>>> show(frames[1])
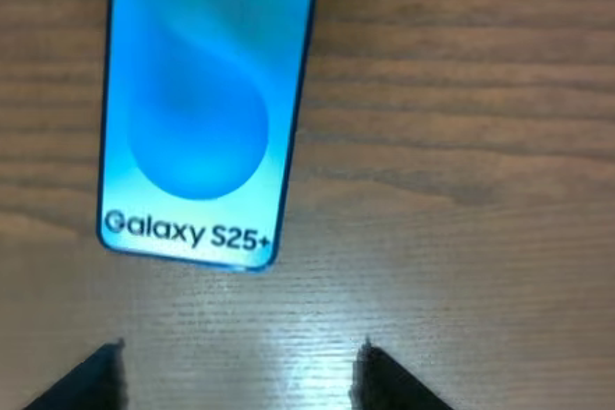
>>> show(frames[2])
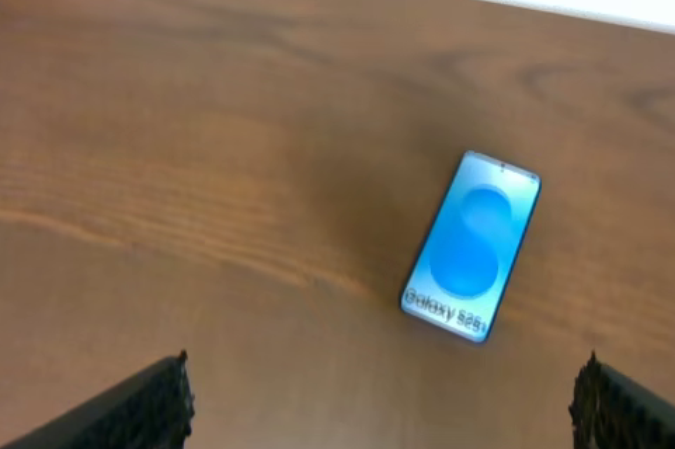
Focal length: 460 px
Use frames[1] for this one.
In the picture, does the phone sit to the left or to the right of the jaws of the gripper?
left
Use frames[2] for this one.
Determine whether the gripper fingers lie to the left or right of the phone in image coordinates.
left
